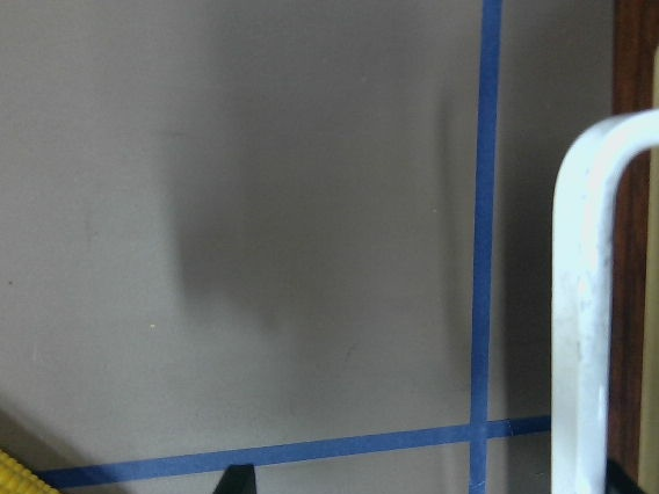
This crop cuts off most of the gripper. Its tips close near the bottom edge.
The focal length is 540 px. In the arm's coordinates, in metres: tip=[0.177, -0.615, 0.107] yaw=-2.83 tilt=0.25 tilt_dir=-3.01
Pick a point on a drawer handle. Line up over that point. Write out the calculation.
Drawer handle: pixel (577, 348)
Spot straight below the gripper: (346, 361)
Error right in the image ≈ 0.036 m
Error up in the image ≈ 0.042 m
Image right, in the arm's axes = (cos(yaw), sin(yaw)) = (cos(-2.83), sin(-2.83)) = (-0.952, -0.307)
Image up, in the arm's axes = (-sin(yaw), cos(yaw)) = (0.307, -0.952)
Move = error right · image right + error up · image up = 0.036 · (-0.952, -0.307) + 0.042 · (0.307, -0.952) = (-0.021, -0.051) m
Target = tip + move = (0.177, -0.615) + (-0.021, -0.051) = (0.156, -0.666) m
Length of the move = √((-0.021)² + (-0.051)²) = 0.055 m
Lined up to begin with (within 0.02 m)? 0.055 ≥ 0.02, so no
